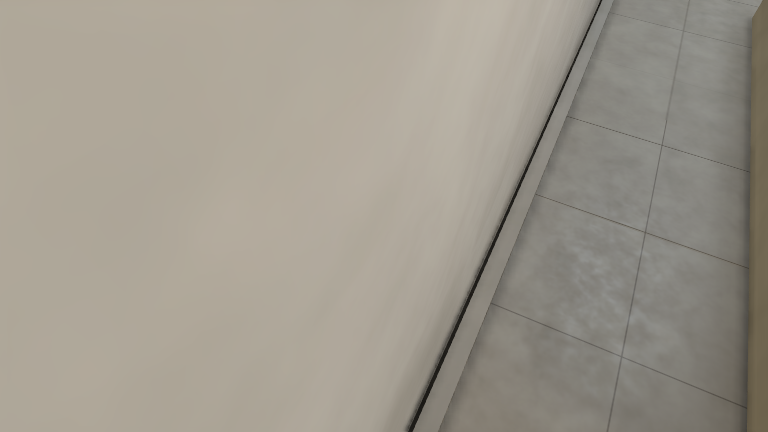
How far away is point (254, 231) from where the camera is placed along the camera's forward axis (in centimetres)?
25.3

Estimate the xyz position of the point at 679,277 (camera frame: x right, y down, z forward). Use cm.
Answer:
(108.5, 22.6, 197.5)

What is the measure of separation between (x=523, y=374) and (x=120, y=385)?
1639 millimetres

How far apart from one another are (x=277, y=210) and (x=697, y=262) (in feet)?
7.08

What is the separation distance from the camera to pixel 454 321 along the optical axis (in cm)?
168.5

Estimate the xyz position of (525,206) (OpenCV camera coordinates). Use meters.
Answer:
(0.529, -0.036, 2.013)

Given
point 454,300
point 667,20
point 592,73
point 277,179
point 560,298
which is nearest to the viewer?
point 277,179

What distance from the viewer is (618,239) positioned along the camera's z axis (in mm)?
2086

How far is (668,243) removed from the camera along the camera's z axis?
208.5 cm

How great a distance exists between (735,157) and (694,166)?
23.2 cm

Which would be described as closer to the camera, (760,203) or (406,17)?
(406,17)

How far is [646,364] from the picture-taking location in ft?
5.68

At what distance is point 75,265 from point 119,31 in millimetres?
68

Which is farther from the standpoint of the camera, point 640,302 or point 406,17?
point 640,302

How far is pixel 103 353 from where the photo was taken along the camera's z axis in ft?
0.60

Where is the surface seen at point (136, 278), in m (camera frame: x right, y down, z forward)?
(-0.086, 0.022, 0.186)

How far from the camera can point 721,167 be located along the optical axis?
2.40 m

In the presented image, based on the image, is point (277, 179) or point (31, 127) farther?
point (277, 179)

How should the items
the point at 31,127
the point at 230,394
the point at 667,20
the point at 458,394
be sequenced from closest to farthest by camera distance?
the point at 31,127, the point at 230,394, the point at 458,394, the point at 667,20

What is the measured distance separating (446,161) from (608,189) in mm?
1864

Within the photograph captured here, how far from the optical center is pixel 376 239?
1.516ft

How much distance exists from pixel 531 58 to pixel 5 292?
104.3 centimetres

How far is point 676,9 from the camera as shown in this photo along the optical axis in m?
3.42
